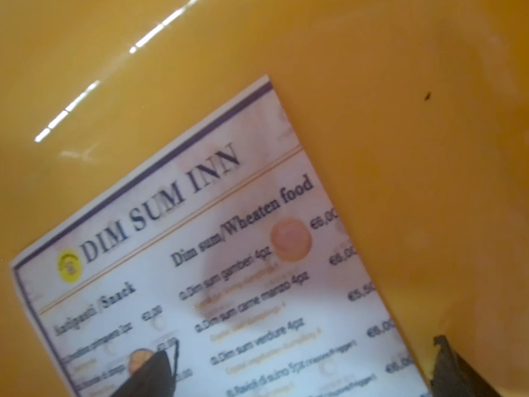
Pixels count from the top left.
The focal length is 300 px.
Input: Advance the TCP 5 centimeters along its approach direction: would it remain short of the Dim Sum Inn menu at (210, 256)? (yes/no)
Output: no
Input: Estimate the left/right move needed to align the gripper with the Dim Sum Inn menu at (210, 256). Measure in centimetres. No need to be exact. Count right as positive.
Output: -3
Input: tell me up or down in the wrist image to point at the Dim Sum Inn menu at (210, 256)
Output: up
